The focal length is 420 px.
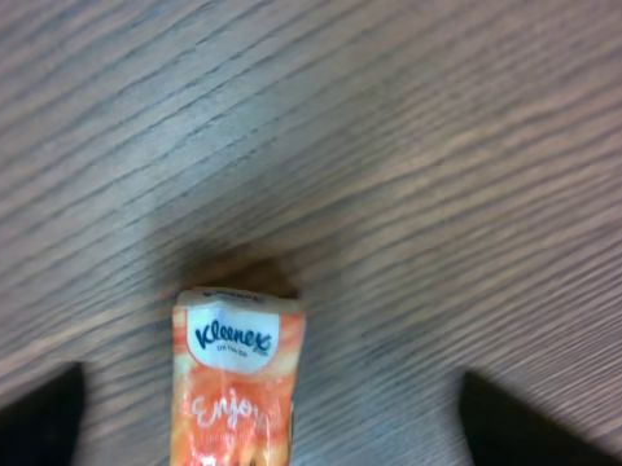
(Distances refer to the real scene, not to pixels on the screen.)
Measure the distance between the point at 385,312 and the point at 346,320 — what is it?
18 millimetres

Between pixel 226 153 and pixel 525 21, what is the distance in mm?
141

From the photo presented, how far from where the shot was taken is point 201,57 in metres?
0.168

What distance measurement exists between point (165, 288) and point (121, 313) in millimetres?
22

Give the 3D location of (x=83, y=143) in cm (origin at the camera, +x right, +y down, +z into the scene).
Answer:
(-9.4, -3.7, 16.5)

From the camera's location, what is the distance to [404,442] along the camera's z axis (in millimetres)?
204

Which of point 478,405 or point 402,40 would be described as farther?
point 402,40

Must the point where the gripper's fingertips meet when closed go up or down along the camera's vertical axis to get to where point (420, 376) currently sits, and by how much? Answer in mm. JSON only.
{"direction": "down", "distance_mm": 32}

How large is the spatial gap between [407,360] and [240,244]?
0.095 meters

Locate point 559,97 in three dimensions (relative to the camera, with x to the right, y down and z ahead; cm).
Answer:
(10.9, -6.0, 19.5)

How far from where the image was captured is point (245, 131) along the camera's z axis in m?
0.175

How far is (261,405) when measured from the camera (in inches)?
6.13

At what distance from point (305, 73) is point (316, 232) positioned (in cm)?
6.7

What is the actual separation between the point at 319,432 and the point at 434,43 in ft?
0.595

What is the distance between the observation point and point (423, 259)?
194mm

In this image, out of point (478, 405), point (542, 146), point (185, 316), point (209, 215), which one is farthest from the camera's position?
point (542, 146)

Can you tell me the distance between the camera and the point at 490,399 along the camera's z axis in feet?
0.282

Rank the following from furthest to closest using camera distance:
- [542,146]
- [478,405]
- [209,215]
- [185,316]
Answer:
1. [542,146]
2. [209,215]
3. [185,316]
4. [478,405]

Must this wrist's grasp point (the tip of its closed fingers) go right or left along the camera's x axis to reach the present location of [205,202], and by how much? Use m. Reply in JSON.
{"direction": "left", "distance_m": 0.037}

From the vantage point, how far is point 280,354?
159 millimetres

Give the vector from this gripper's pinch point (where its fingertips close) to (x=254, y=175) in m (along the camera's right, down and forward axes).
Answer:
(-0.016, -0.059, 0.083)

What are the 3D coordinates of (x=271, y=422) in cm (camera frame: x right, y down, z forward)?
(-1.5, 7.1, 15.7)

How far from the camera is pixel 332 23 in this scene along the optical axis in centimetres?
17.5

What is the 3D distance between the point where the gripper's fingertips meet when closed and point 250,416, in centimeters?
7.0

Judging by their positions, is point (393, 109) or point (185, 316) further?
point (393, 109)

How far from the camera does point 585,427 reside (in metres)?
0.219

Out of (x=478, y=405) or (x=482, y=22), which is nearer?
(x=478, y=405)
